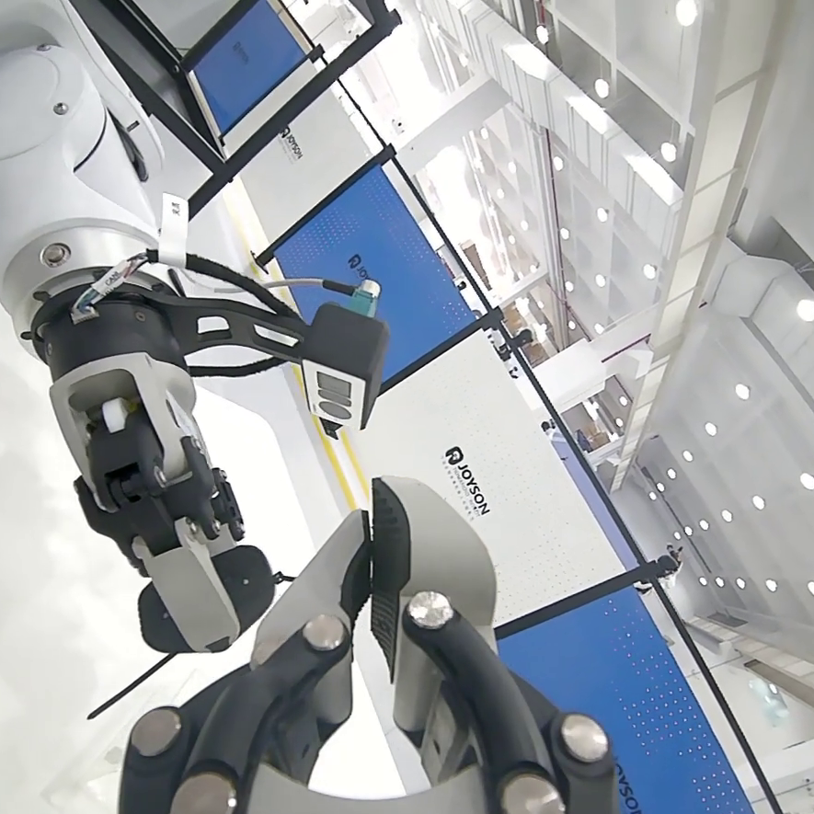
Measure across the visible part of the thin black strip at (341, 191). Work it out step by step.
Real size ≈ 76.9 cm
Edge pixels: (257, 263), (393, 148)
Apparent size = √((393 − 257)² + (263 − 148)²) = 178 px
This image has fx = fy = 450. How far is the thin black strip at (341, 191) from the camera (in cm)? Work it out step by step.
Distance = focal length × real size / apparent size = 450 × 76.9 / 178 = 194.4 cm
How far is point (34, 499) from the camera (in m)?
0.333
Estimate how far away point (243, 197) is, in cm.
206.5
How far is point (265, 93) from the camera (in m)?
1.914
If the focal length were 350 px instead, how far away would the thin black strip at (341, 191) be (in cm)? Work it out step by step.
Distance = focal length × real size / apparent size = 350 × 76.9 / 178 = 151.2 cm
